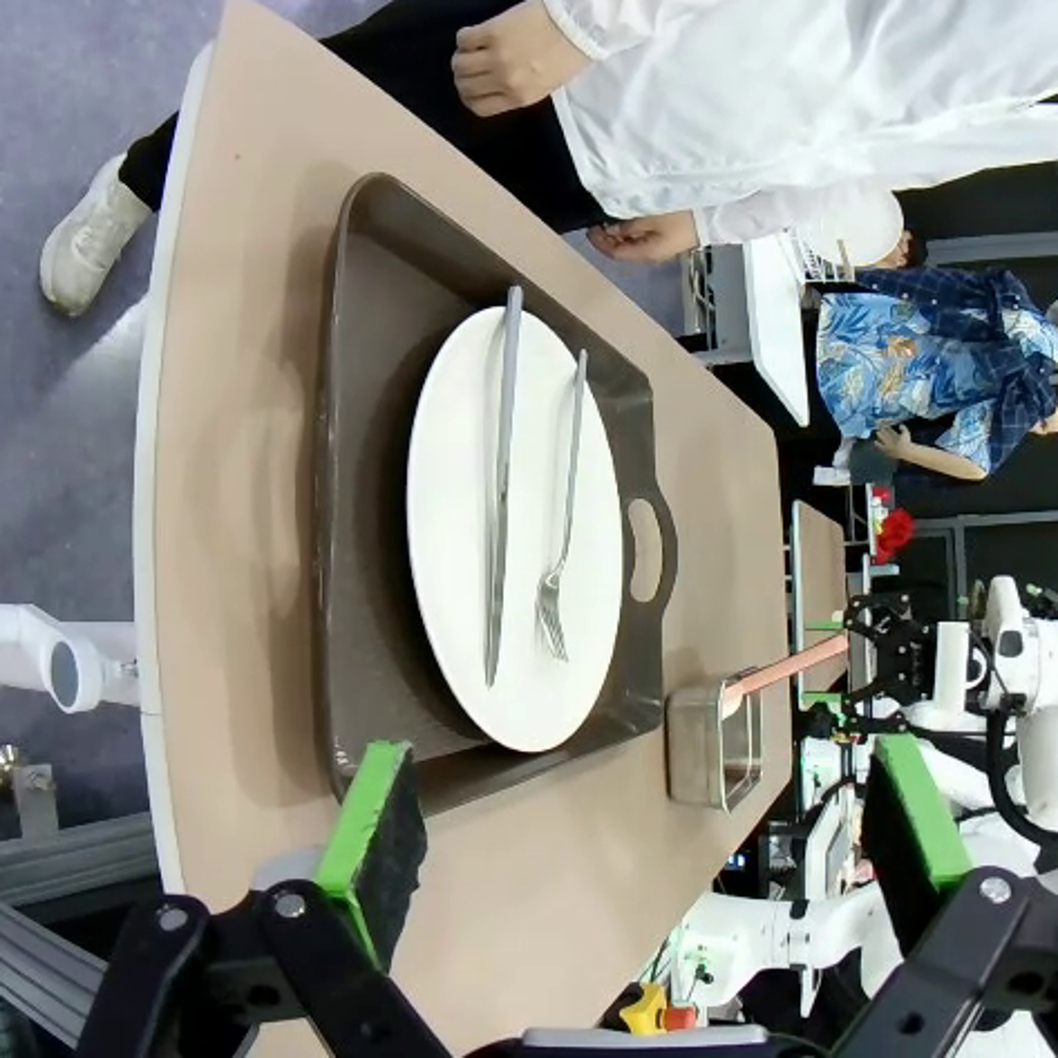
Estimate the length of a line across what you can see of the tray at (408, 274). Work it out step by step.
Real span ≈ 28.6 cm
Edge pixels: (496, 256), (496, 790)
Apparent span = 790 − 256 = 534 px
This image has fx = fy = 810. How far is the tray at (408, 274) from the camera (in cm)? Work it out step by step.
Distance from the camera = focal length × real span / apparent span = 810 × 28.6 / 534 = 43.4 cm
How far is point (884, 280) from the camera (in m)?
2.03
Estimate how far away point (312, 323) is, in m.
0.33
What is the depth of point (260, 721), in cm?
28.9
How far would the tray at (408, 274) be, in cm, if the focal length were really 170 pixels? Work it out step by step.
Distance from the camera = focal length × real span / apparent span = 170 × 28.6 / 534 = 9.1 cm
